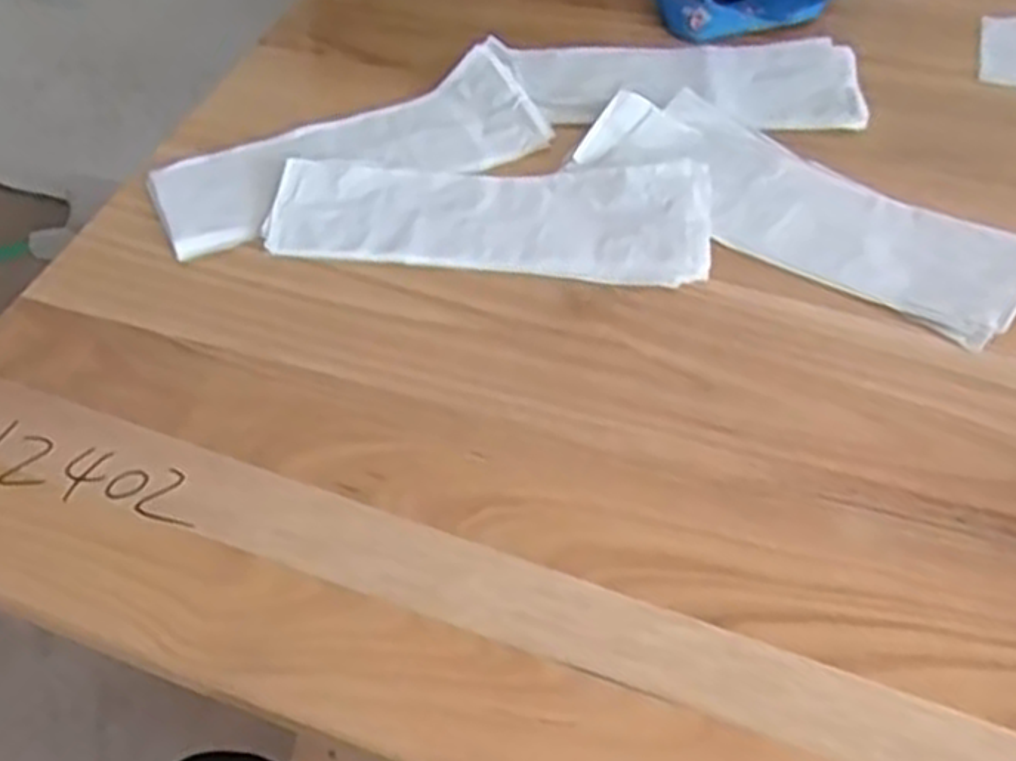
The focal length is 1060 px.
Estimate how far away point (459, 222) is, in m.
0.635
